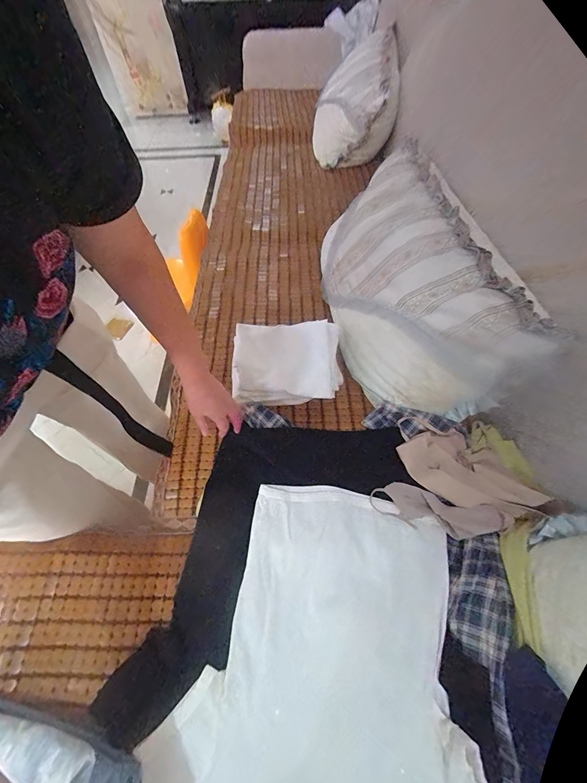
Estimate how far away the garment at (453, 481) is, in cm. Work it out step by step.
Edge pixels: (405, 440), (539, 516)
Actual span ≈ 28.3 cm
Span in pixels = sqrt((539 - 405)^2 + (516 - 440)^2) = 154 px
Focal length ≈ 320 px
Distance from the camera = focal length * actual span / span in pixels = 320 * 28.3 / 154 = 58.8 cm
